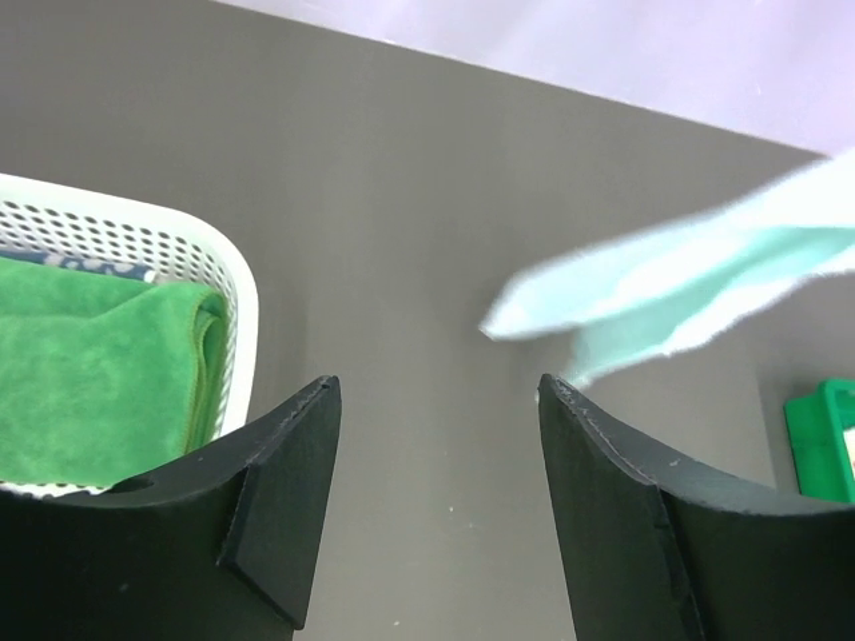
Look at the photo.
(1) How far apart are the fingertips and the folded green towel at x=94, y=361? In metres, please. Just the number.
Solution: 0.302
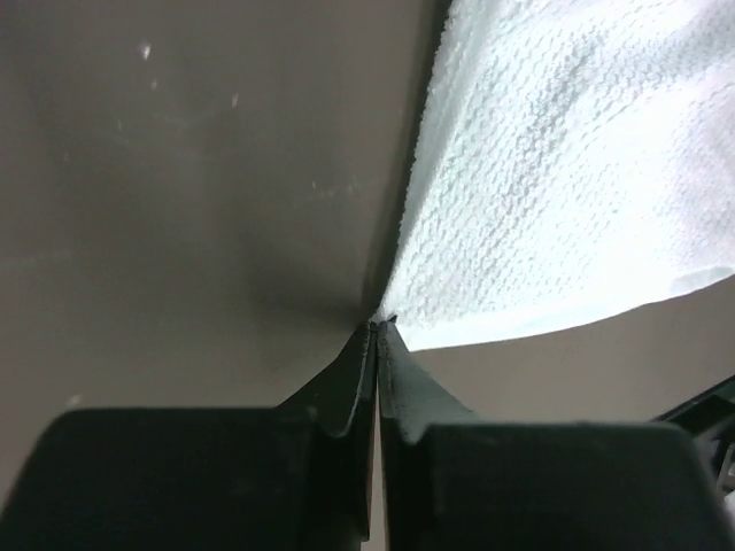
(2) How far apart are the fingertips and the towel at x=563, y=195? In metres, please. Just the number.
Solution: 0.091
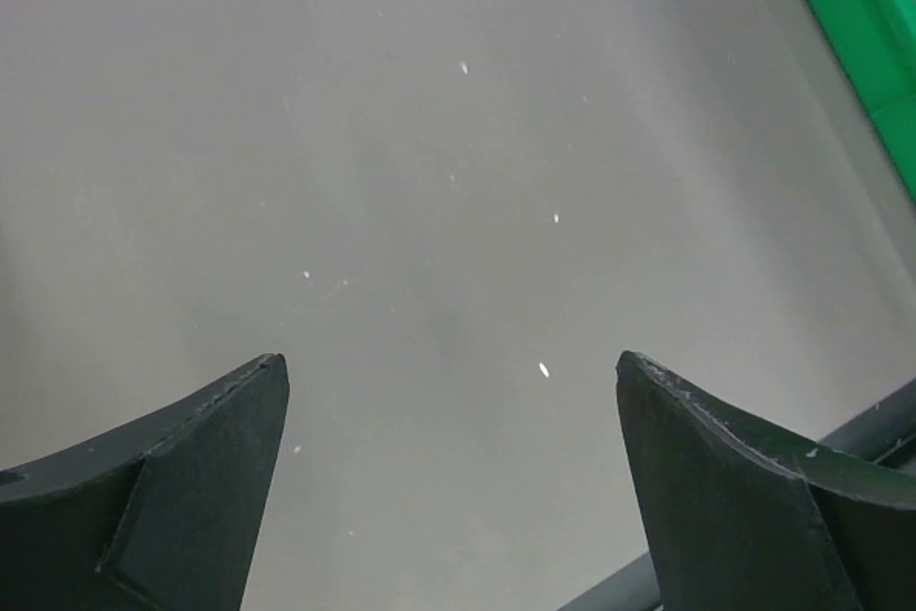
(3) How far apart are the fingertips and the bin at x=855, y=57? In metres, please. Just the number.
Solution: 0.407
